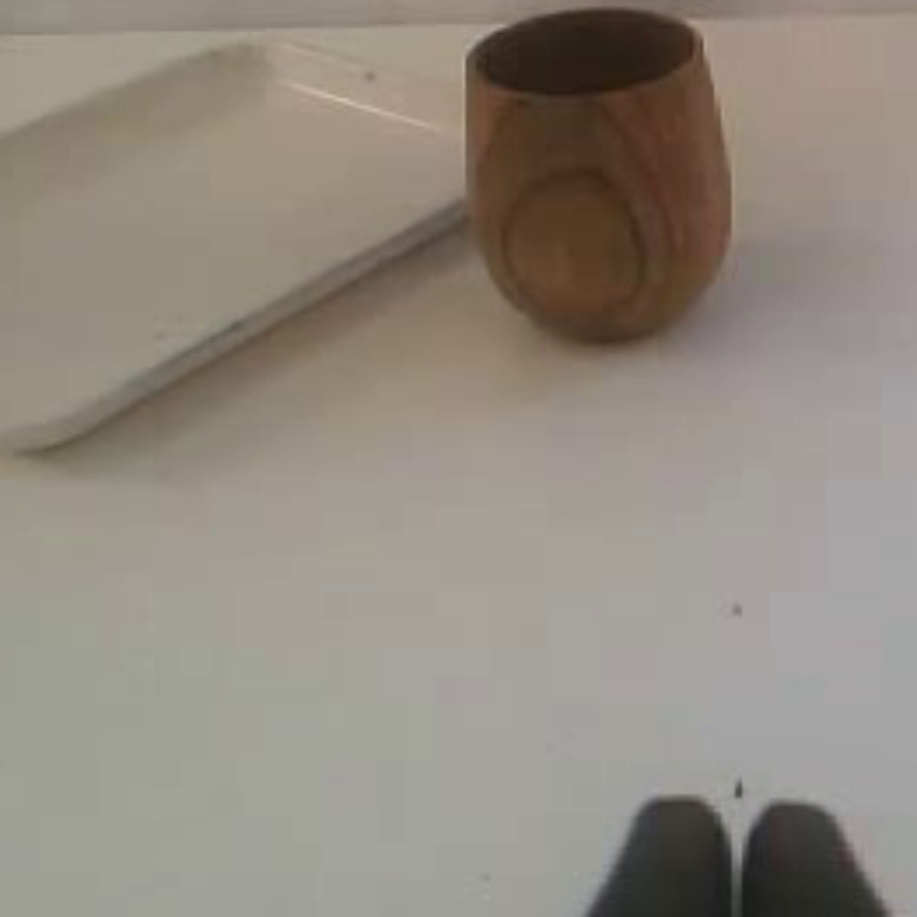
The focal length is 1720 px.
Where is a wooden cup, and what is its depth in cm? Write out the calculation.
Location: (593, 120)
Edges: (593, 12), (605, 341)
Apparent size = sqrt((605 - 593)^2 + (341 - 12)^2) = 329 px
Real size: about 9.0 cm
Distance from the camera = focal length * real size / apparent size = 1720 * 9.0 / 329 = 47.1 cm
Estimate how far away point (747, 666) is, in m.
0.36
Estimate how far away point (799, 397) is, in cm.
45.1
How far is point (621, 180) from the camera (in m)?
0.44
